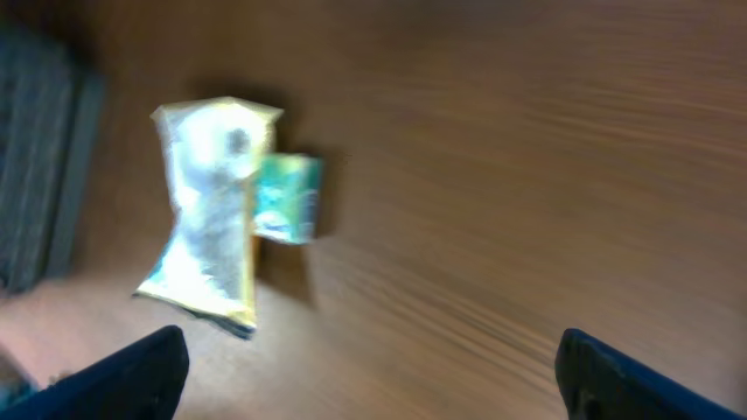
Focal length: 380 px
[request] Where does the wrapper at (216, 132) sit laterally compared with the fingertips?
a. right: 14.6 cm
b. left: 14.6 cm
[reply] b.
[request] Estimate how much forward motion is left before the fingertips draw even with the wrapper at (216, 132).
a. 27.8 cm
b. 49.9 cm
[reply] a.
